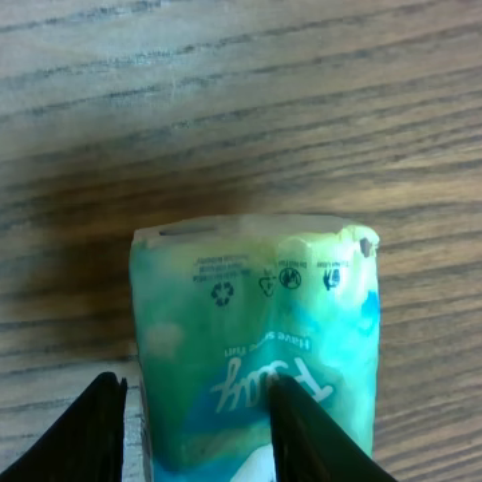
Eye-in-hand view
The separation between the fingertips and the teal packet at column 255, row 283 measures 3.1 cm.
